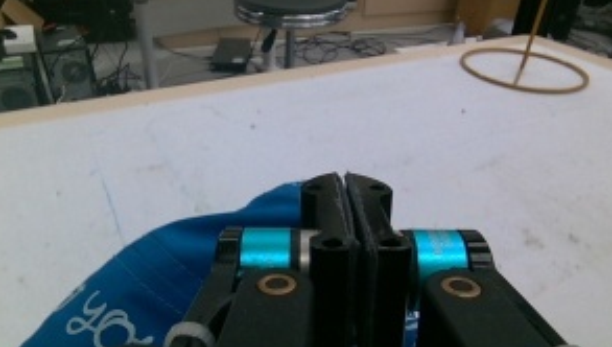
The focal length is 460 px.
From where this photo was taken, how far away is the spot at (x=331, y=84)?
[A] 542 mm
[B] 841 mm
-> A
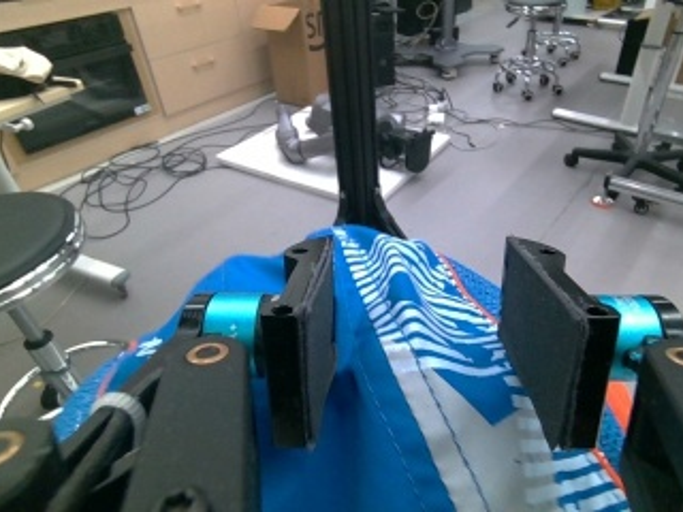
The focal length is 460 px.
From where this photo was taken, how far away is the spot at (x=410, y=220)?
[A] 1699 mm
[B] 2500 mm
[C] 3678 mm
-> A
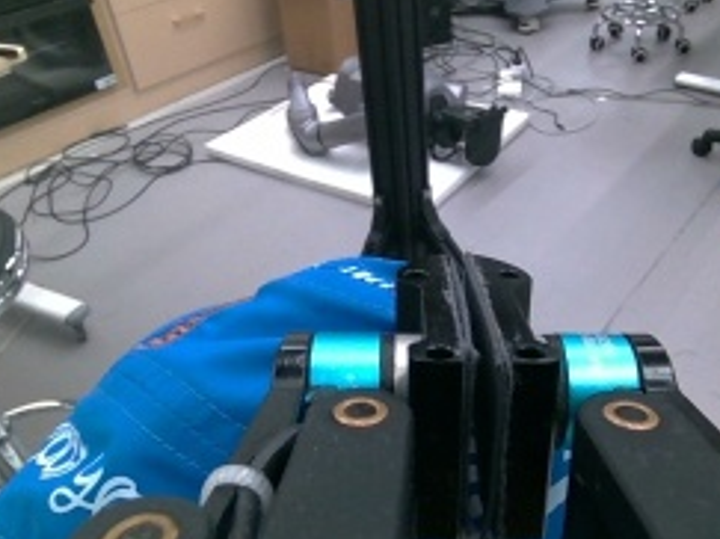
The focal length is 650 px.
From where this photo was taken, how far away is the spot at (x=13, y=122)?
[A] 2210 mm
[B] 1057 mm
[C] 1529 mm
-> A
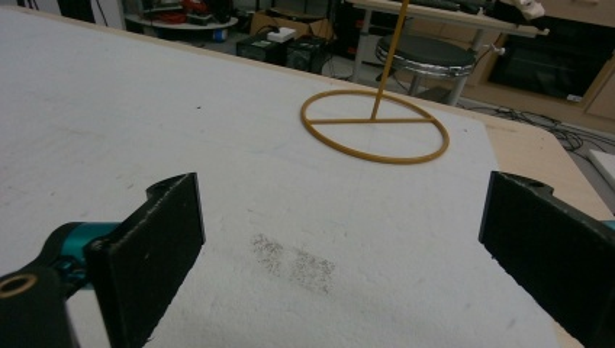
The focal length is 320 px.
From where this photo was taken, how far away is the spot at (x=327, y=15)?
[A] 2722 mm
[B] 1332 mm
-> A
